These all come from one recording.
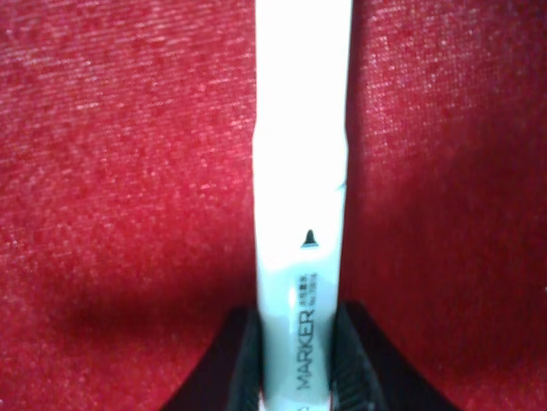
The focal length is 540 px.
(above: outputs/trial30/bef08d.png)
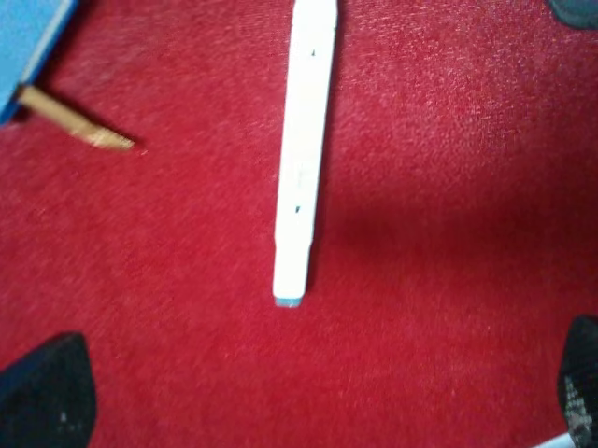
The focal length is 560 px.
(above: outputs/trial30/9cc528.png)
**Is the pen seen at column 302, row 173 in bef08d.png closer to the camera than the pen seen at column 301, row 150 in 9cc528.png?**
Yep.

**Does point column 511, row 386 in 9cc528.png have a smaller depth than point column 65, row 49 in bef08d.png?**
Nope.

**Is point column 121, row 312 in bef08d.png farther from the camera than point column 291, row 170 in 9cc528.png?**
Nope.

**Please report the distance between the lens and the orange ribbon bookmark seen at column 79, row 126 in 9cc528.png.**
22.0 centimetres.

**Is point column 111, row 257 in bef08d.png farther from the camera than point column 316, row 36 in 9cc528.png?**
Nope.

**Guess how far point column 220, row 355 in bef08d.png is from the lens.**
9.4 centimetres.

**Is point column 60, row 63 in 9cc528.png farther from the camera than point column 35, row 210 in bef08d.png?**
Yep.

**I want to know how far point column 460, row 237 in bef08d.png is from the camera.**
11.7 centimetres.

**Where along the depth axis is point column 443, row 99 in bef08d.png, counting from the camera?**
10.3 centimetres.

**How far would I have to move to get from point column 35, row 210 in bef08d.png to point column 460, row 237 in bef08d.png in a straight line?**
8.8 centimetres.

